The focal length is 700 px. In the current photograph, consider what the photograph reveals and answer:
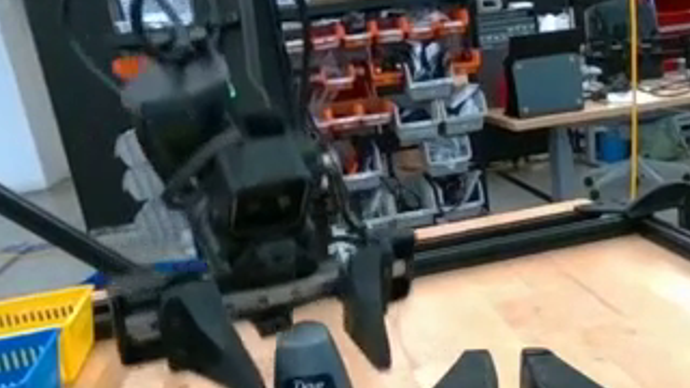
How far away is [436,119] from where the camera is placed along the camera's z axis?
2.285 m

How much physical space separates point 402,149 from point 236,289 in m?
1.992

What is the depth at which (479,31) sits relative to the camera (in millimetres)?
2420

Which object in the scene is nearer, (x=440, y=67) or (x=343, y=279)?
(x=343, y=279)

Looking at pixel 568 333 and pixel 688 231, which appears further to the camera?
pixel 688 231

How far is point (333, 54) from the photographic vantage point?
7.627 feet

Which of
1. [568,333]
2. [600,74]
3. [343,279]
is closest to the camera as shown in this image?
[343,279]

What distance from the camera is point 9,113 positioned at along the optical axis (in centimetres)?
492.3

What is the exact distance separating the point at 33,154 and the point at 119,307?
497.6cm

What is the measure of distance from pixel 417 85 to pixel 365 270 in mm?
1905

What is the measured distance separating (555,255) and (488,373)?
0.670 meters

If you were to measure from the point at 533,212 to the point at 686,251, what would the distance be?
22.6 centimetres

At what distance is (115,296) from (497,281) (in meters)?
0.410

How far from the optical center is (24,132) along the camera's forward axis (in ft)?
16.215

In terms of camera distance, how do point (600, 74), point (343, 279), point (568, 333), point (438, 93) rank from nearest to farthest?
1. point (343, 279)
2. point (568, 333)
3. point (438, 93)
4. point (600, 74)

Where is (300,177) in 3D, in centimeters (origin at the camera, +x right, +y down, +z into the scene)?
(-2.3, -0.8, 40.4)

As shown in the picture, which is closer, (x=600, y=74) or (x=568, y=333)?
(x=568, y=333)

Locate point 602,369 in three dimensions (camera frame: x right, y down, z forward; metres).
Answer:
(0.185, 0.126, 0.474)

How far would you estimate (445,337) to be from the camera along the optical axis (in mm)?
577

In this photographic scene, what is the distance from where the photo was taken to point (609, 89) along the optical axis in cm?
253.9

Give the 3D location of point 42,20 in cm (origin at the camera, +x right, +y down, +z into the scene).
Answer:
(-177.0, -101.3, 449.8)

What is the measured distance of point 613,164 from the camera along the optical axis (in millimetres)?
3624

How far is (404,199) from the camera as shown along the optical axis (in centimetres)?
242.0
